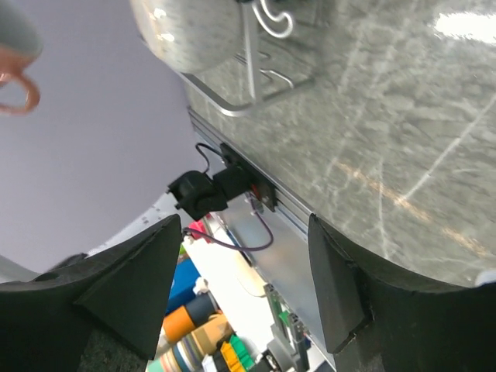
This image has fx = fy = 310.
To get the mug seen at (19, 39) out of the picture by the shortest sideways route, do I slide it right or left?
Answer: Left
If I poke the mug seen at (19, 39) on its left side, will it slide toward the centre of the photo?
Answer: Yes
